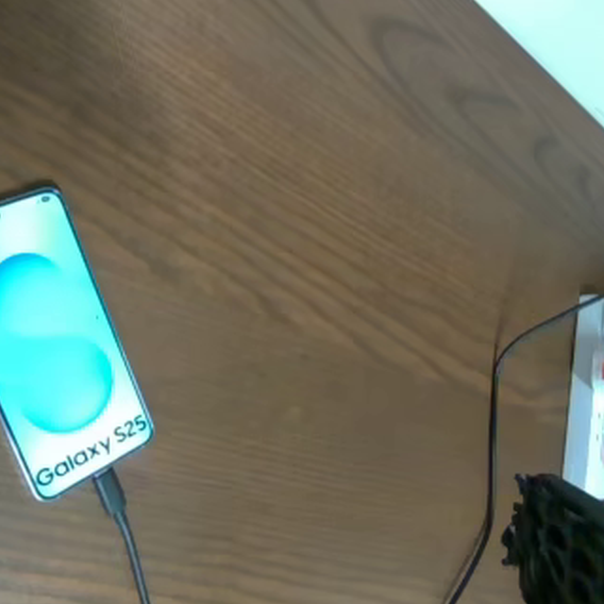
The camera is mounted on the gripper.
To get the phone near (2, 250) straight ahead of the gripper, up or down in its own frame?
down
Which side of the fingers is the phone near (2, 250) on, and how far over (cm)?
11.3 centimetres to the left
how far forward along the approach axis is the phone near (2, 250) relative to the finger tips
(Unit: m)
approximately 0.202 metres
